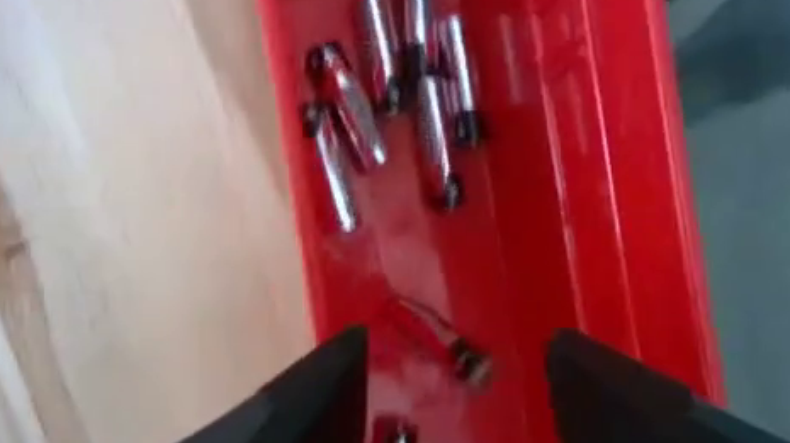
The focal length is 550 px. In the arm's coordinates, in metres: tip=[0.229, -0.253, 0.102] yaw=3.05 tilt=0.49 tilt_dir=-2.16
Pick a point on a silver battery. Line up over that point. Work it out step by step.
Silver battery: pixel (374, 4)
Going straight down, the gripper lands at: (365, 326)
Offset right in the image: about -0.001 m
Offset up in the image: about 0.125 m
Image right, in the arm's axes = (cos(yaw), sin(yaw)) = (cos(3.05), sin(3.05)) = (-0.996, 0.091)
Image up, in the arm's axes = (-sin(yaw), cos(yaw)) = (-0.091, -0.996)
Move = offset right * image right + offset up * image up = -0.001 * (-0.996, 0.091) + 0.125 * (-0.091, -0.996) = (-0.010, -0.125) m
Goal = tip + move = (0.229, -0.253) + (-0.010, -0.125) = (0.219, -0.378) m
Length of the move = sqrt((-0.010)^2 + (-0.125)^2) = 0.125 m
Lined up already (within 0.02 m)? 0.125 >= 0.02, so no
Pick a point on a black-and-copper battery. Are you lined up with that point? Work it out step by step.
Black-and-copper battery: pixel (340, 92)
Going straight down, the gripper lands at: (365, 326)
Offset right in the image: about -0.014 m
Offset up in the image: about 0.088 m
Image right, in the arm's axes = (cos(yaw), sin(yaw)) = (cos(3.05), sin(3.05)) = (-0.996, 0.091)
Image up, in the arm's axes = (-sin(yaw), cos(yaw)) = (-0.091, -0.996)
Move = offset right * image right + offset up * image up = -0.014 * (-0.996, 0.091) + 0.088 * (-0.091, -0.996) = (0.006, -0.089) m
Goal = tip + move = (0.229, -0.253) + (0.006, -0.089) = (0.235, -0.342) m
Length of the move = sqrt(0.006^2 + (-0.089)^2) = 0.089 m
Lined up (within 0.02 m)? 0.089 >= 0.02, so no
